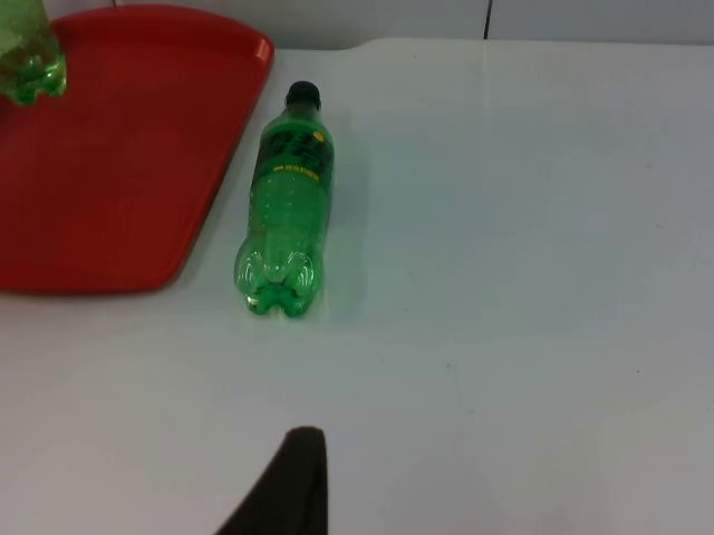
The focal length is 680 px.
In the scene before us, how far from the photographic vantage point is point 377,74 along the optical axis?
27.13 inches

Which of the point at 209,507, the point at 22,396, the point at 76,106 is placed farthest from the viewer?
the point at 76,106

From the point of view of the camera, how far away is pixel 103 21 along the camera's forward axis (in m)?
0.72

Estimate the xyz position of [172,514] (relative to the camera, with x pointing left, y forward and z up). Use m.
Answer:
(0.106, 0.397, -0.132)

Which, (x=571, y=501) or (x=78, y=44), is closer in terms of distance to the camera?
(x=571, y=501)

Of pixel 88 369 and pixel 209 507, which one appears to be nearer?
pixel 209 507

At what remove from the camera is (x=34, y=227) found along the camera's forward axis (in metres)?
0.55

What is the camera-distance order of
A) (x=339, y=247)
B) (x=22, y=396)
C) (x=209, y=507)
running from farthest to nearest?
1. (x=339, y=247)
2. (x=22, y=396)
3. (x=209, y=507)

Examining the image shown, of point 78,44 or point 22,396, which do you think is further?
point 78,44

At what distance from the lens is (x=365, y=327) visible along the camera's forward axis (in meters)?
0.48

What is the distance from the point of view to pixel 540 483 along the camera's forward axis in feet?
1.33

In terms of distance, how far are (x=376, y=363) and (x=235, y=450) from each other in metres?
0.11

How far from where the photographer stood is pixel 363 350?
1.542 ft

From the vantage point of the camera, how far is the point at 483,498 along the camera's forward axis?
401mm

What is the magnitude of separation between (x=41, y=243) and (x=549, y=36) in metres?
0.53

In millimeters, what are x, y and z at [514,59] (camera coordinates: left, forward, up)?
(-163, 701, 233)

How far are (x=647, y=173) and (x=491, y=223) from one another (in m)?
0.15

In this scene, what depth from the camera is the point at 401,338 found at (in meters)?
0.48

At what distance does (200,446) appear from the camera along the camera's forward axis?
1.393 feet

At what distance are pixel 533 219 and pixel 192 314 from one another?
27.9cm

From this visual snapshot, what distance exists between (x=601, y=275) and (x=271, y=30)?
441mm

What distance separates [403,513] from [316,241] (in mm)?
199

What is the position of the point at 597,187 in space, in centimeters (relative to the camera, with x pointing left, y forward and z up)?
(-20.3, 57.6, 8.4)
